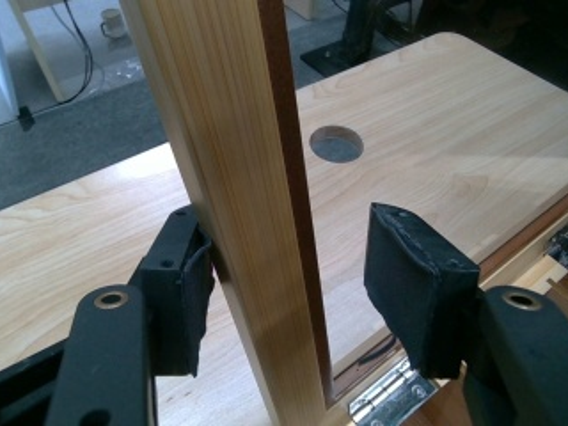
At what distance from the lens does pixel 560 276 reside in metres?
0.20

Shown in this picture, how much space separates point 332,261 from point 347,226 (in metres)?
0.04

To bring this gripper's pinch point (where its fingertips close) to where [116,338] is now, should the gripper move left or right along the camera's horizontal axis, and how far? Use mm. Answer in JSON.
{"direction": "left", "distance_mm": 27}

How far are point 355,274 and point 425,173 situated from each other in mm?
123

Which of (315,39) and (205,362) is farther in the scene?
(315,39)

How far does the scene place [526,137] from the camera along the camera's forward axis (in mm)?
374

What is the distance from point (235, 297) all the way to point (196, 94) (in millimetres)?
46

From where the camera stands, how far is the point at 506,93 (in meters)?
0.41

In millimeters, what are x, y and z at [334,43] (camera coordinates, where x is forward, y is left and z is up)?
(1661, -213, 724)

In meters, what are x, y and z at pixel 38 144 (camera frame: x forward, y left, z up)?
(1.242, 0.832, 0.231)

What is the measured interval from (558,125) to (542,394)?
1.380 ft

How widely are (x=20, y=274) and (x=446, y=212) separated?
0.33 m

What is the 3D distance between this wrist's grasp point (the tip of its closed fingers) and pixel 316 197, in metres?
0.21

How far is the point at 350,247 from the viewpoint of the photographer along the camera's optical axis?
0.29 metres

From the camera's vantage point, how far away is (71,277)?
0.26 meters

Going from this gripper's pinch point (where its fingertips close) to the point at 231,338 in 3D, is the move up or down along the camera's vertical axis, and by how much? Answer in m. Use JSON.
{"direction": "down", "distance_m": 0.073}

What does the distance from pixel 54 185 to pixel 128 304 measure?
1.27 meters

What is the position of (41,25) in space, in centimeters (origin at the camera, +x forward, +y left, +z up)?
(168.7, 111.5, 86.3)

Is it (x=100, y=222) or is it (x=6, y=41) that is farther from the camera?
(x=6, y=41)

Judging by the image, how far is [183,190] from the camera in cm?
31.8

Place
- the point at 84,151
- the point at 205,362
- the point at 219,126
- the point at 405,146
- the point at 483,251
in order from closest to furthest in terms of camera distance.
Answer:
the point at 219,126, the point at 483,251, the point at 205,362, the point at 405,146, the point at 84,151

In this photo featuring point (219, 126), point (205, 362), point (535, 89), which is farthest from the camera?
point (535, 89)

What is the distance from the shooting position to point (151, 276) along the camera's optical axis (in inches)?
2.80

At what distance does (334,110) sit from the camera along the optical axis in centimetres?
38.7

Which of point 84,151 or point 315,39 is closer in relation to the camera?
point 84,151

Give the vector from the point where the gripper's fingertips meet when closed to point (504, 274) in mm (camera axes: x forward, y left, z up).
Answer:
(75, -103, -22)

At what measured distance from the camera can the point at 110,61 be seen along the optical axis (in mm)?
1549
